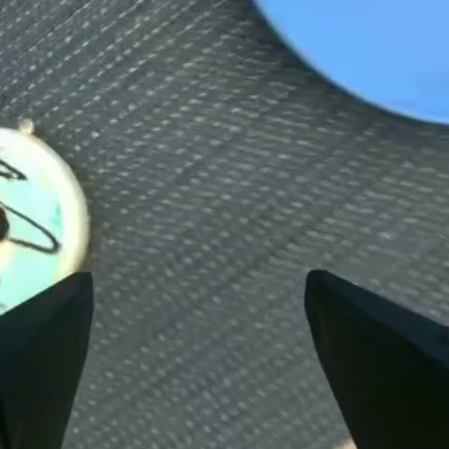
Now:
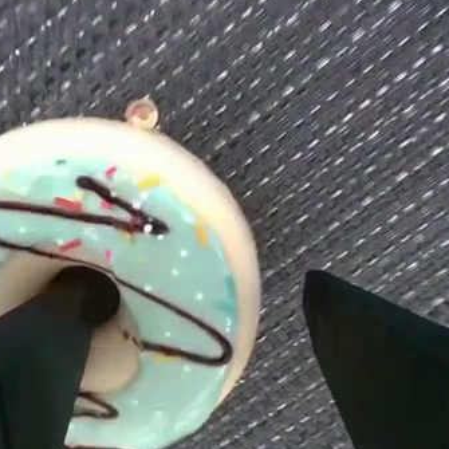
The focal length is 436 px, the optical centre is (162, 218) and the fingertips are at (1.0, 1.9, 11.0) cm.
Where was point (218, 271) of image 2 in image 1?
[51, 200]
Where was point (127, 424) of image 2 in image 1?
[5, 287]
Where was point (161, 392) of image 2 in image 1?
[22, 268]
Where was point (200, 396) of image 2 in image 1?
[43, 272]
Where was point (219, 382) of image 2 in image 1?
[52, 263]
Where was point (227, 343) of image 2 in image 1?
[55, 241]
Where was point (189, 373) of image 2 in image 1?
[37, 258]
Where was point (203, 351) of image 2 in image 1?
[43, 245]
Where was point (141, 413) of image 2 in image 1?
[12, 281]
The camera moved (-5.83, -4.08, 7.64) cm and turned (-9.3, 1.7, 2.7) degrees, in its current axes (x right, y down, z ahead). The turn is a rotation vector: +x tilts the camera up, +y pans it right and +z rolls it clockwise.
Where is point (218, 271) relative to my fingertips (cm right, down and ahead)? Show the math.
In image 1: (51, 200)
Lens distortion: small
Without the rotation = (51, 200) rotated by (9.3, -1.7, -2.7) degrees = (32, 133)
Shift in x = 32 - 218 = -186 px
Pixels from centre = 32 - 162 = -130 px
Depth = (focal length × move right - pixels from centre × move ahead) / shift = (436 × (-5.83) - (-130) × 7.64) / (-186) = (-2541.88 - (-993.2)) / (-186) = -1548.68 / (-186) = 8.3 cm
Right of the camera = (x - centre x) × depth / focal length = (218 - 162) × 8.3 / 436 = 1.1 cm
Down from the camera = (y - centre y) × depth / focal length = (271 - 218) × 8.3 / 436 = 1.0 cm
From the fingertips = (right, down, depth) - fingertips = (1.1, 1.0, 8.3) - (1.0, 1.9, 11.0) = (0.1, -0.9, -2.7) cm
Between the fingers? maybe
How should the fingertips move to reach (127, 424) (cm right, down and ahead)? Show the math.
In image 1: (5, 287)
Lens distortion: small
Without the rotation = (5, 287) rotated by (9.3, -1.7, -2.7) degrees = (-6, 224)
Shift in y = 224 - 424 = -200 px
Pixels from centre = 224 - 218 = 6 px
Depth = (focal length × move down - pixels from centre × move ahead) / shift = (436 × (-4.08) - 6 × 7.64) / (-200) = (-1778.88 - 45.84) / (-200) = -1824.72 / (-200) = 9.1 cm
Right of the camera = (x - centre x) × depth / focal length = (127 - 162) × 9.1 / 436 = -0.7 cm
Down from the camera = (y - centre y) × depth / focal length = (424 - 218) × 9.1 / 436 = 4.3 cm
From the fingertips = (right, down, depth) - fingertips = (-0.7, 4.3, 9.1) - (1.0, 1.9, 11.0) = (-1.7, 2.4, -1.9) cm
Between the fingers? maybe
